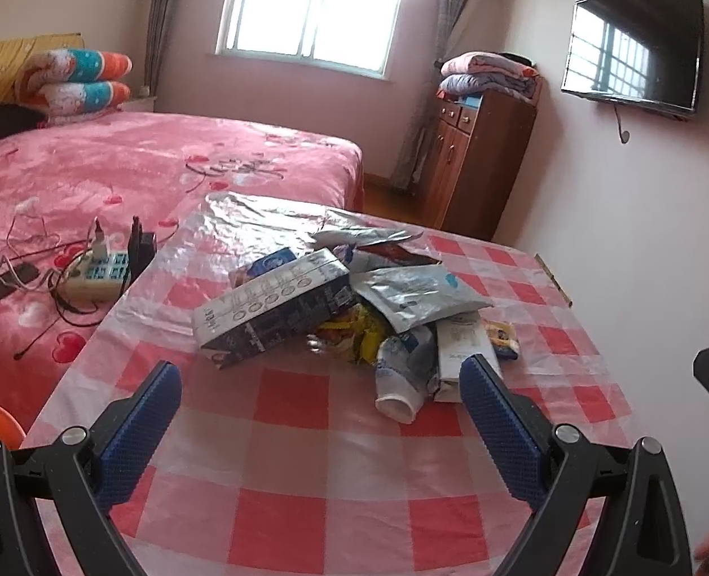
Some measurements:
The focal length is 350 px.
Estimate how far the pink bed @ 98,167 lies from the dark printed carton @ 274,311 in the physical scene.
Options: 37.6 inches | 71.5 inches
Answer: 37.6 inches
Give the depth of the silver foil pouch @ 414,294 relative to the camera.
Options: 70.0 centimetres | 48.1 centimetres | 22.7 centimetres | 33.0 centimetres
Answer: 33.0 centimetres
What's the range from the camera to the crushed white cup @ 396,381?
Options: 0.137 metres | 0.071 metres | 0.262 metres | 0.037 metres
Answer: 0.262 metres
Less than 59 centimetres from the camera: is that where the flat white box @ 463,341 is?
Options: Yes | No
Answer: Yes
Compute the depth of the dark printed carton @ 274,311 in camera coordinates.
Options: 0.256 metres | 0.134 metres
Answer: 0.256 metres
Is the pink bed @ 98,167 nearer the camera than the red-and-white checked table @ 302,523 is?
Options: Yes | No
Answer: No
